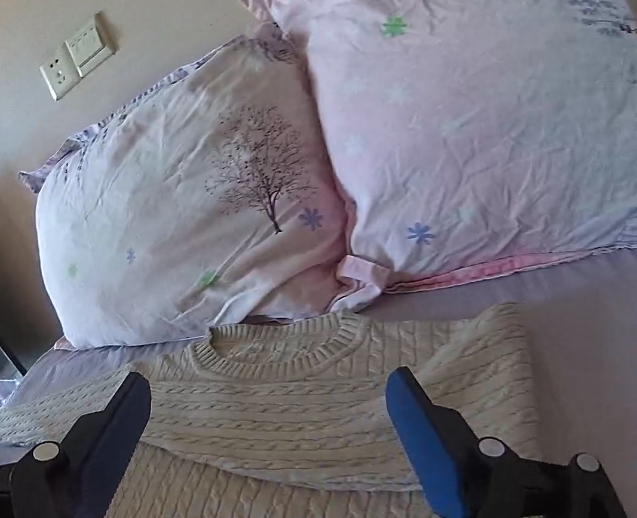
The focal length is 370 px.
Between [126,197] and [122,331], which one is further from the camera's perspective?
[122,331]

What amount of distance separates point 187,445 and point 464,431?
0.955 ft

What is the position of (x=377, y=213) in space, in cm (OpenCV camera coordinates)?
(5.8, -4.5, 35.5)

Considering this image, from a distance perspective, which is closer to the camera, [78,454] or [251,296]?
[78,454]

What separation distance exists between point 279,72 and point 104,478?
1.355 ft

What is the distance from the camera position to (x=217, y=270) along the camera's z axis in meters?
0.406

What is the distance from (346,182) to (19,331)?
45.25 inches

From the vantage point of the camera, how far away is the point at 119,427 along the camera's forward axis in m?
0.078

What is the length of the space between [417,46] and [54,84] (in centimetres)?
61.1

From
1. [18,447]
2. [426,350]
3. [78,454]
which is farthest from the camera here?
[18,447]

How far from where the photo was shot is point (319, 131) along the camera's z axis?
405 mm

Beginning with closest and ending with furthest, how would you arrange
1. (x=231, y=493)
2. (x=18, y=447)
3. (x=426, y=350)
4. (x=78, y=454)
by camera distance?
(x=78, y=454)
(x=231, y=493)
(x=426, y=350)
(x=18, y=447)

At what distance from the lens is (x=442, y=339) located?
11.91 inches

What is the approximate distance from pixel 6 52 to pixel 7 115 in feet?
0.473

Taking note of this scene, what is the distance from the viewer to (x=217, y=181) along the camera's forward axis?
0.388 m

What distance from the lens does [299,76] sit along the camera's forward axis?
0.392m

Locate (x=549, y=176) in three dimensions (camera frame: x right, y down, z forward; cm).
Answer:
(21.0, -7.5, 27.9)

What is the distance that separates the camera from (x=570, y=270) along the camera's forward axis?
1.038 feet

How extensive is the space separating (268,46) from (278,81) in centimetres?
6.6

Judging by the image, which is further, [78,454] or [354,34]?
[354,34]

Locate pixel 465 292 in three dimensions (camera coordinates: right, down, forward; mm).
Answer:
(152, 32, 358)

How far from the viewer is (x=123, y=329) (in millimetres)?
462

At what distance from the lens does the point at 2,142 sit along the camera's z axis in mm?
562
